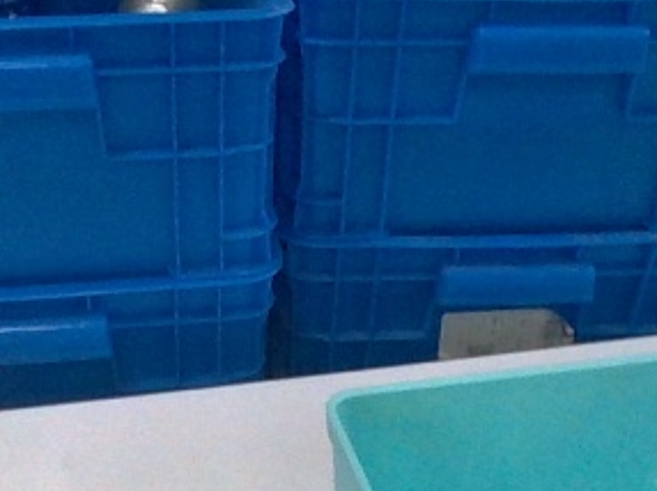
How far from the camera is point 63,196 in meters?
0.515

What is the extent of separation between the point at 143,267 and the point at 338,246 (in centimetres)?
13.1

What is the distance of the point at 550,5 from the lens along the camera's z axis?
22.16 inches

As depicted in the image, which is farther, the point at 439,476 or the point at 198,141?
the point at 198,141

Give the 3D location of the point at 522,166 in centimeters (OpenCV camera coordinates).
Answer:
(12.3, -5.0, 61.1)

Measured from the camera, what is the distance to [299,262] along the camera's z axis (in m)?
0.612

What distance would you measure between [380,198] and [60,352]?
0.222m

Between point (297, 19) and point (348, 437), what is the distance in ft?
0.949

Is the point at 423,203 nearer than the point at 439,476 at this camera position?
No

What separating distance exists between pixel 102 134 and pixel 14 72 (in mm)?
59

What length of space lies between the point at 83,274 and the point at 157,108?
0.365ft

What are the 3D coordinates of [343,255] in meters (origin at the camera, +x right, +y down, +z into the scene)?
(0.009, 0.008, 0.612)

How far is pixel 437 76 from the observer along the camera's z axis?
0.572 meters

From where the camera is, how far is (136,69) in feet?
1.601

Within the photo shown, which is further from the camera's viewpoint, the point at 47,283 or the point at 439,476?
the point at 47,283

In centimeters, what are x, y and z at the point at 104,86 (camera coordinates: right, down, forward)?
(-11.8, -8.4, 48.9)

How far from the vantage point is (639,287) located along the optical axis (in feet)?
2.177

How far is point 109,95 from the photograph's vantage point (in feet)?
1.614

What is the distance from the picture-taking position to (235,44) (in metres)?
0.499

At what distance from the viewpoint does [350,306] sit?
634mm

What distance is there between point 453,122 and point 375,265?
0.105 meters
